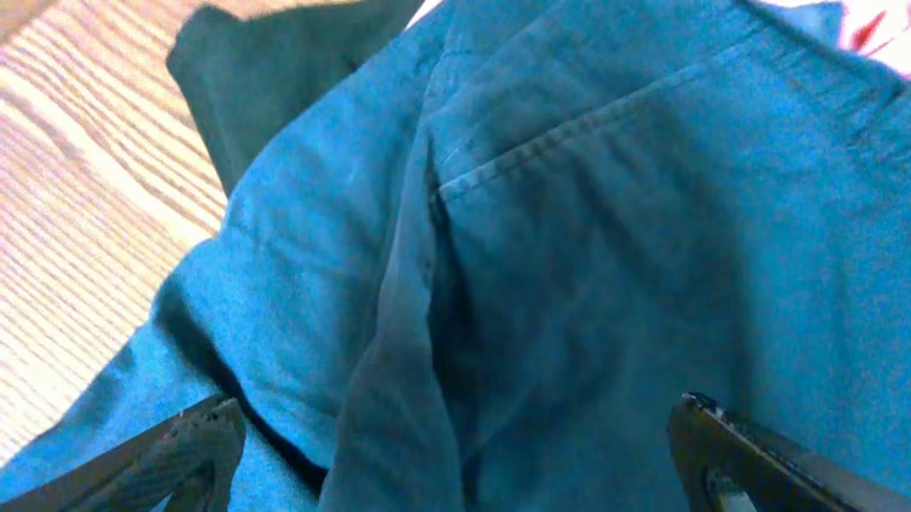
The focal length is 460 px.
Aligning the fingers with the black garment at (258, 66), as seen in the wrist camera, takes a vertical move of 6 centimetres up.
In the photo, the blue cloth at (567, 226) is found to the right of the gripper.
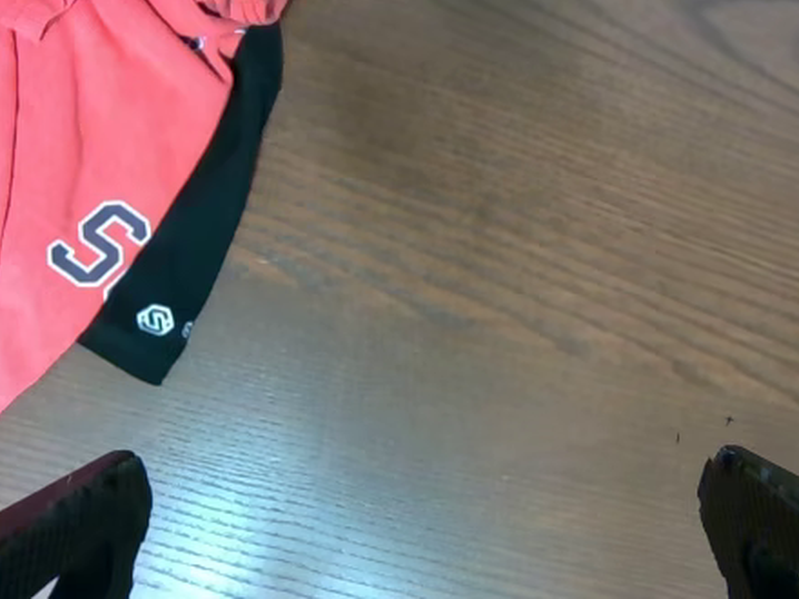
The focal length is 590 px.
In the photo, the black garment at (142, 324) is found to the left of the gripper.
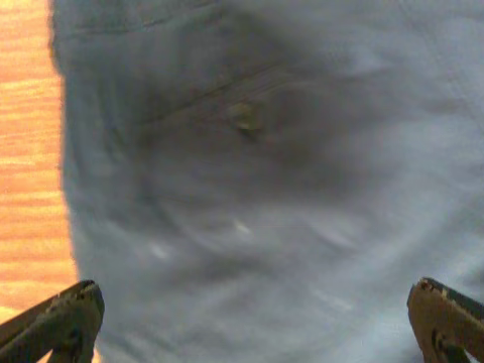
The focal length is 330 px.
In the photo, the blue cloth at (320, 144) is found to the right of the gripper.
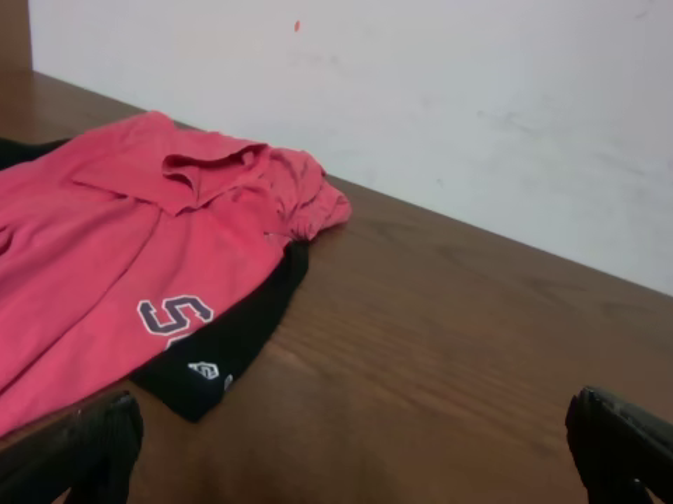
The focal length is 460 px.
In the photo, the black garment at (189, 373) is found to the left of the gripper.
